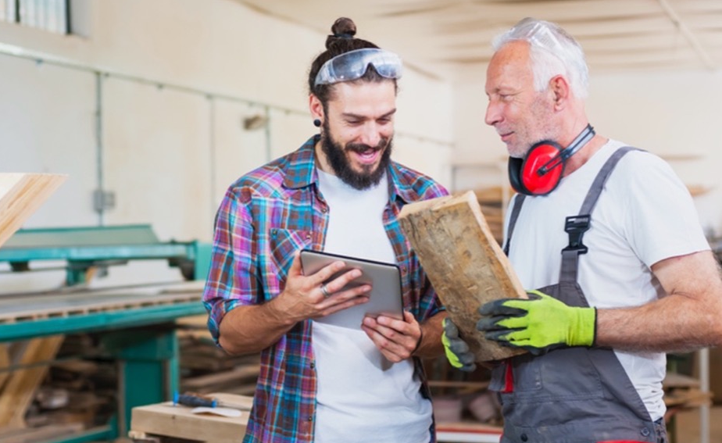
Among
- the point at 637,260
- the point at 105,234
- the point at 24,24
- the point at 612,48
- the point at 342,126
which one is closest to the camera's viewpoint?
the point at 637,260

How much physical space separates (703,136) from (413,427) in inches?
417

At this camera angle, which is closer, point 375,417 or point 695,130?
point 375,417

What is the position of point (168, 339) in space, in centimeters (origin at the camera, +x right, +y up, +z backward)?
(-102, -62, -476)

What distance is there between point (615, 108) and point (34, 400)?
8934 millimetres

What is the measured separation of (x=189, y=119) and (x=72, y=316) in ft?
11.1

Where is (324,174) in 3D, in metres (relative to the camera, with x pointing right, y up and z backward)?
(-0.09, 0.11, -2.16)

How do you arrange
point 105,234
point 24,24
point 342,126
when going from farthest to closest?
point 24,24 → point 105,234 → point 342,126

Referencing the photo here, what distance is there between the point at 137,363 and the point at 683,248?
3802 mm

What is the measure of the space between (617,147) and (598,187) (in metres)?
0.13

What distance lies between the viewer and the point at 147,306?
180 inches

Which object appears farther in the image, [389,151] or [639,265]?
[389,151]

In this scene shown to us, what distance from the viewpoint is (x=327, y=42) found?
2.19 m

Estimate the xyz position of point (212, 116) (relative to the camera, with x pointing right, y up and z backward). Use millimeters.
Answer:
(-1240, 879, -7489)

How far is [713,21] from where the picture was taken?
9.00 m

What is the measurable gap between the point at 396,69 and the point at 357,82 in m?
0.11

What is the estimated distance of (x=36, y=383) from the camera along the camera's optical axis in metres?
5.31

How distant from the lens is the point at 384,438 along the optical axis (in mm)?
1990

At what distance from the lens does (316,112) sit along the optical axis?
218 cm

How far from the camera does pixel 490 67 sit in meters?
1.95

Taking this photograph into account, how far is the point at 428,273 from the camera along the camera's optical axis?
5.85 ft

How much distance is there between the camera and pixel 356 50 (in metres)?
2.12

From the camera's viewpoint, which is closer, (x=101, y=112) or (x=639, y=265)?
(x=639, y=265)
